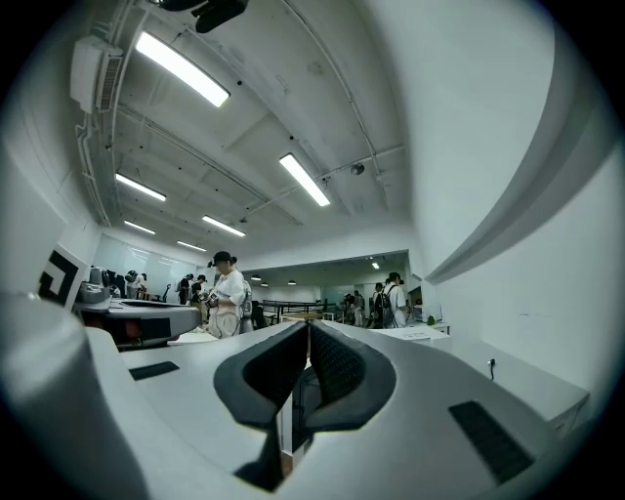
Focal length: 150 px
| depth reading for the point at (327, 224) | 13 feet |
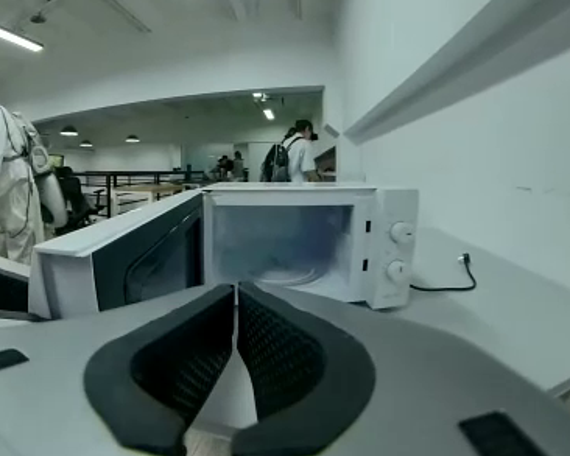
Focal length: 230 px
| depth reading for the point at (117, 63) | 8 feet |
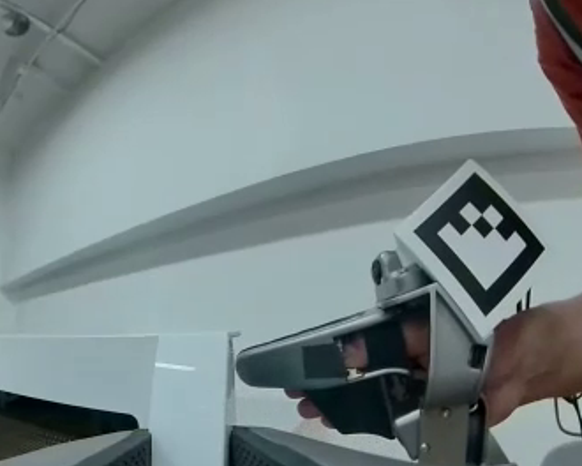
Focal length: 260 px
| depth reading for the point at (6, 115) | 5 feet |
